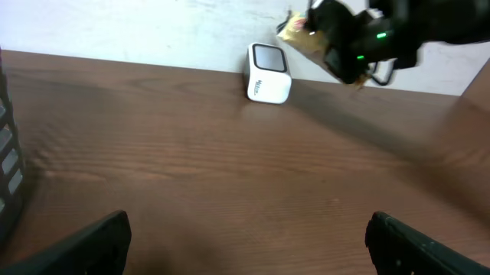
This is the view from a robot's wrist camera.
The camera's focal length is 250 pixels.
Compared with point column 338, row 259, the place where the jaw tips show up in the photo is higher.
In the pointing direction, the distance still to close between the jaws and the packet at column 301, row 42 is 36.4cm.
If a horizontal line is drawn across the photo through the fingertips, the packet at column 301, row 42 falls above it.
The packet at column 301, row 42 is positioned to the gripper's right.
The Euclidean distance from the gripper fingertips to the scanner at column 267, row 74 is 42.7cm.
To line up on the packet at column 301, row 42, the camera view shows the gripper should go up.
